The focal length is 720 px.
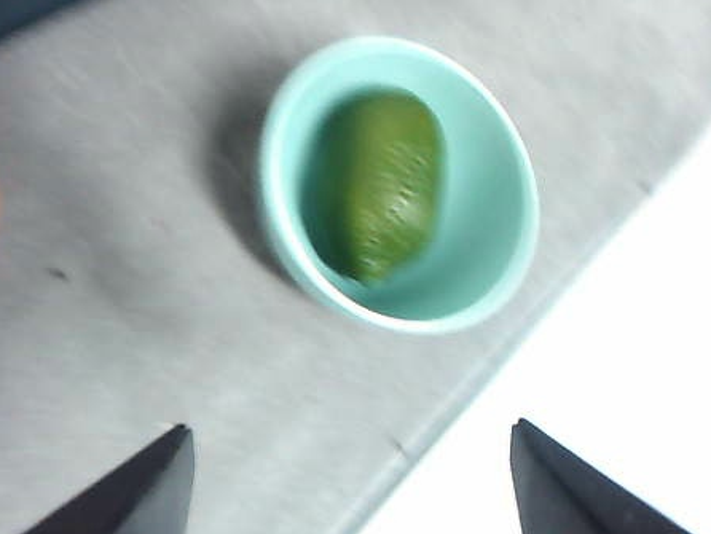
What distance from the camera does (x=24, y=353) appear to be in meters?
0.264

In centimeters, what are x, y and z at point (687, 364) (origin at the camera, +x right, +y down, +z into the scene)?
(18.6, 5.4, 40.7)

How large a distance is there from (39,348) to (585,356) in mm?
261

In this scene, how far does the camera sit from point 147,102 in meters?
0.304

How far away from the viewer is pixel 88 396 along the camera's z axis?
27.0 cm

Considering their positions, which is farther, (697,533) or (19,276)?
(697,533)

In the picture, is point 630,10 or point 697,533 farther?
point 630,10

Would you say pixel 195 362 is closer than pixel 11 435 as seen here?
No

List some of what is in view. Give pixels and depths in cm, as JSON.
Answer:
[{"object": "avocado", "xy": [383, 182], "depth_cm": 29.2}, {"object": "bowl", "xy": [494, 204], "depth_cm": 32.4}]

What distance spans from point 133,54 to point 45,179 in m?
0.066

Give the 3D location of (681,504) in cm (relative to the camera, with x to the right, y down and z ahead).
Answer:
(17.2, 12.6, 38.4)

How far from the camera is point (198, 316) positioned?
29.5 cm

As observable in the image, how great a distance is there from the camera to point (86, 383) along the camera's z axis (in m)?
0.271

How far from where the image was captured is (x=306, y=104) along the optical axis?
1.000 feet

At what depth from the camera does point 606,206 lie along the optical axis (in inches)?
15.95

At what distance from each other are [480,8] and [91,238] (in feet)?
0.800

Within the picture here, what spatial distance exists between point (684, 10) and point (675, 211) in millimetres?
143

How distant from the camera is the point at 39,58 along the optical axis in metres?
0.289
